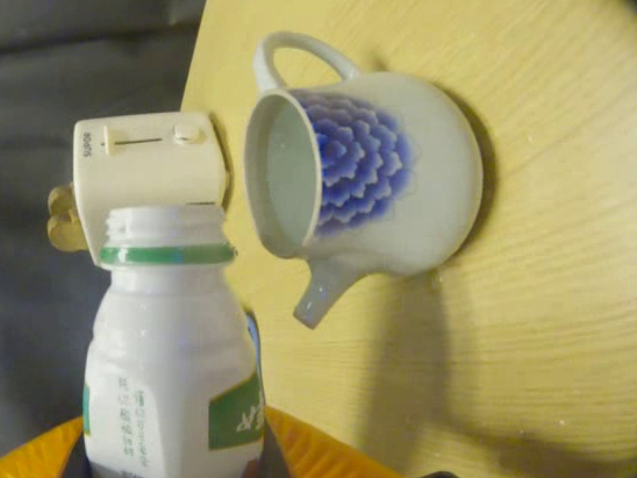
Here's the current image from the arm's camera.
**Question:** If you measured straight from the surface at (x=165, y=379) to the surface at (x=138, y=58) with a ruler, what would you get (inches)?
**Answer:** 26.1

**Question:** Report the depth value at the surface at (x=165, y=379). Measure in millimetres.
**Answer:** 78

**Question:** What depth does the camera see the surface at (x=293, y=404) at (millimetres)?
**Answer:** 293

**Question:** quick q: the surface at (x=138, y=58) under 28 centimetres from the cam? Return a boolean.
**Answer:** False

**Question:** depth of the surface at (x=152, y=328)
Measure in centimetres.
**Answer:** 8.0

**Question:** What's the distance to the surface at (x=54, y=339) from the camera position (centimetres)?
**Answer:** 37.5

